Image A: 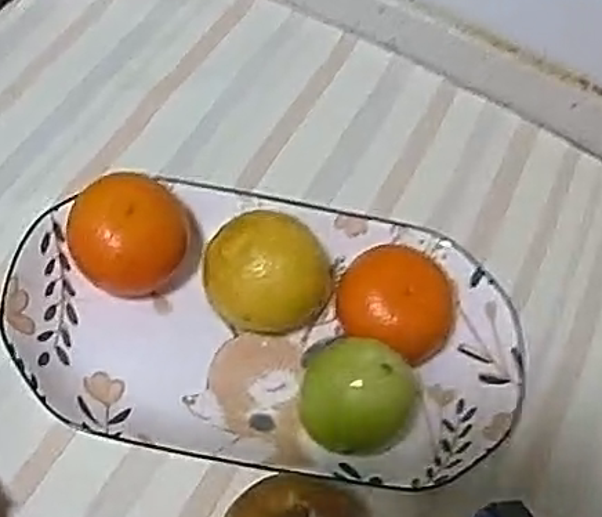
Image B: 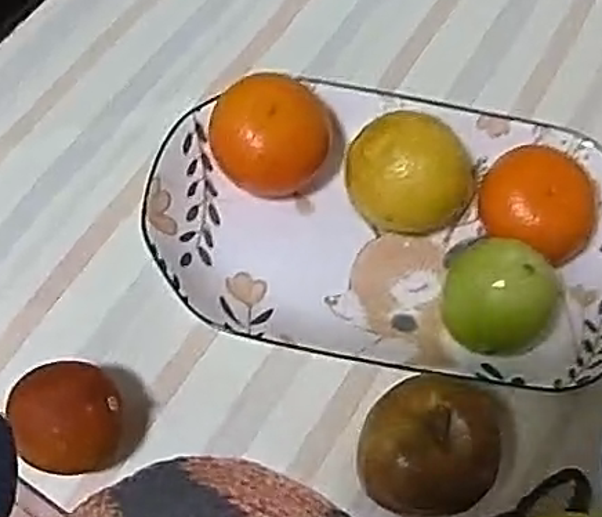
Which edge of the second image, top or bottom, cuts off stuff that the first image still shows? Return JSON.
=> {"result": "top"}
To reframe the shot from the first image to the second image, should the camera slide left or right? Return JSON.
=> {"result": "left"}
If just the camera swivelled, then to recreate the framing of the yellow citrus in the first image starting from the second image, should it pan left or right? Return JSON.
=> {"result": "right"}
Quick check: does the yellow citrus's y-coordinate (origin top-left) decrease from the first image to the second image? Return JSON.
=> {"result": "yes"}
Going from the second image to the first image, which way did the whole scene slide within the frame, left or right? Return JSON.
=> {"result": "left"}
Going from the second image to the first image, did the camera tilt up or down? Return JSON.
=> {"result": "up"}
